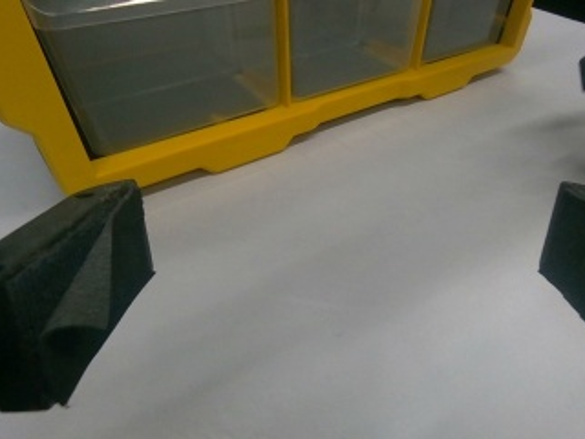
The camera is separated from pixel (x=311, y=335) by 6.5 inches.
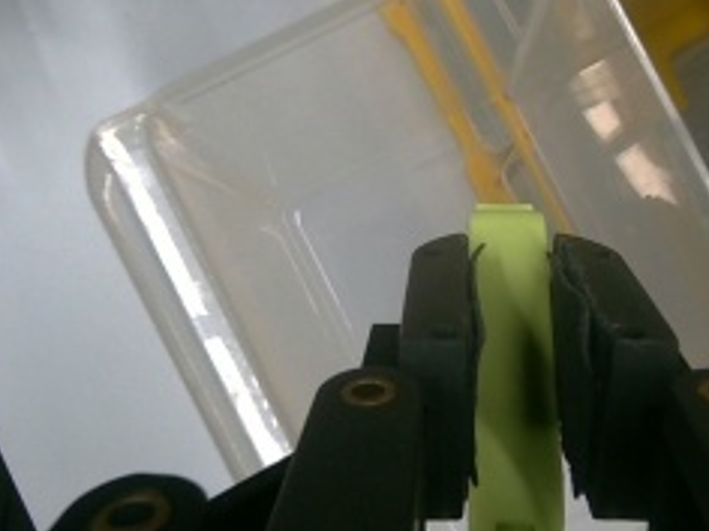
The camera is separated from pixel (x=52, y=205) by 15.9 inches.
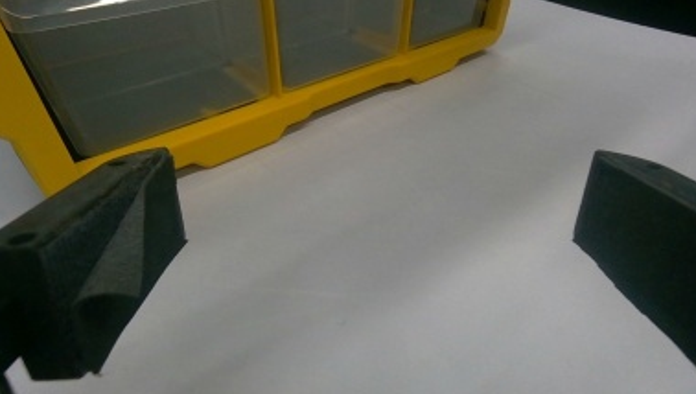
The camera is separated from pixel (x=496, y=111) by 12.1 inches.
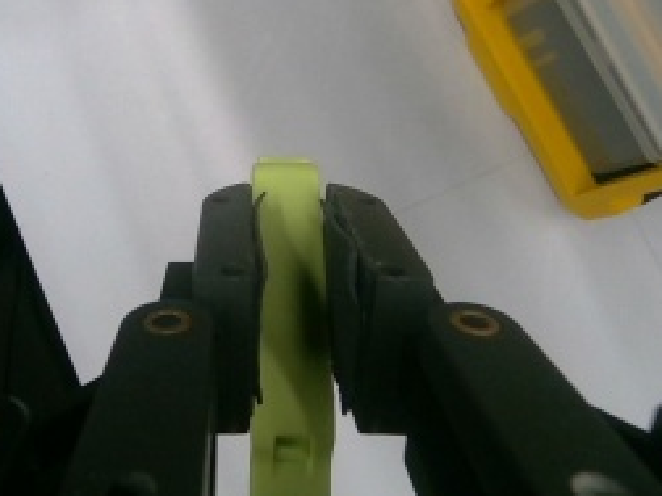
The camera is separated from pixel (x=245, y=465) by 13.3 inches.
